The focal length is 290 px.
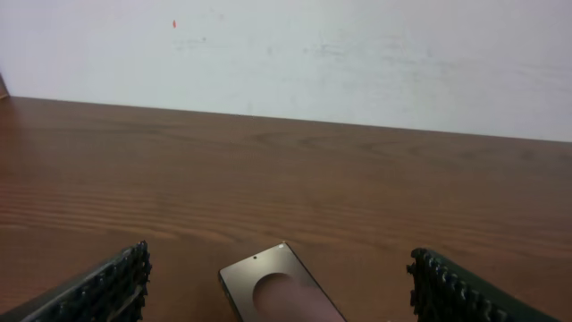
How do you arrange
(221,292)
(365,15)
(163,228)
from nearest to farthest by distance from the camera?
(221,292) < (163,228) < (365,15)

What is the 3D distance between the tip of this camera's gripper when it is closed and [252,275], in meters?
0.21

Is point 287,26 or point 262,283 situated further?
point 287,26

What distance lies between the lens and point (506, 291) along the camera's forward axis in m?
0.29

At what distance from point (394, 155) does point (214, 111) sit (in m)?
0.39

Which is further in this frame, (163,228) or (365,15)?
(365,15)

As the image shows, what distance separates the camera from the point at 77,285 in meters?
0.07

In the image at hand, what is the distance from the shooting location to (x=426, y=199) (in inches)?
16.09

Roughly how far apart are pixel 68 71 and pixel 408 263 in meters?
0.72

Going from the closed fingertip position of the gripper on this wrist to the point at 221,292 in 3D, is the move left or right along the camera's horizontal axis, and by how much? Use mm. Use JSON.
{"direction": "left", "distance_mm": 63}

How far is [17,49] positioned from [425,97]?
32.95 inches

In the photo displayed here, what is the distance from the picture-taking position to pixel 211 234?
33.5cm

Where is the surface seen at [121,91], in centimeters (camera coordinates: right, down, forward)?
(-35.8, -15.0, 61.7)

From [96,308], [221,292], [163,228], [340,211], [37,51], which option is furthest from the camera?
[37,51]

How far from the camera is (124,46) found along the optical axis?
22.37 inches

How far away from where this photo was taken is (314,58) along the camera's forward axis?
570 mm

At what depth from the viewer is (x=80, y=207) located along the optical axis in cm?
35.7

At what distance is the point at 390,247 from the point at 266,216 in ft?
0.49

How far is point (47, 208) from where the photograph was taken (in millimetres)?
351

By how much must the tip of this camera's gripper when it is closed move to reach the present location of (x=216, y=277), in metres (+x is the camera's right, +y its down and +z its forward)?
(-0.070, 0.082, 0.193)

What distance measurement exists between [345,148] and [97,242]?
39.3 cm

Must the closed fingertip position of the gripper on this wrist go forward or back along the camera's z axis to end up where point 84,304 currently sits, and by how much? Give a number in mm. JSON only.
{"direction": "back", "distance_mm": 30}

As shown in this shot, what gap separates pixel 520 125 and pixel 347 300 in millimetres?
637

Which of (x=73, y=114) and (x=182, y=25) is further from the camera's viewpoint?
(x=73, y=114)

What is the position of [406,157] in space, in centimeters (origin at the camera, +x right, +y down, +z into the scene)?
(20.7, -0.7, 50.9)

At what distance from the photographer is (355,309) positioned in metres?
0.27

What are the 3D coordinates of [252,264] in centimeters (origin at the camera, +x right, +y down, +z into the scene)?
(-3.6, 10.4, 29.3)
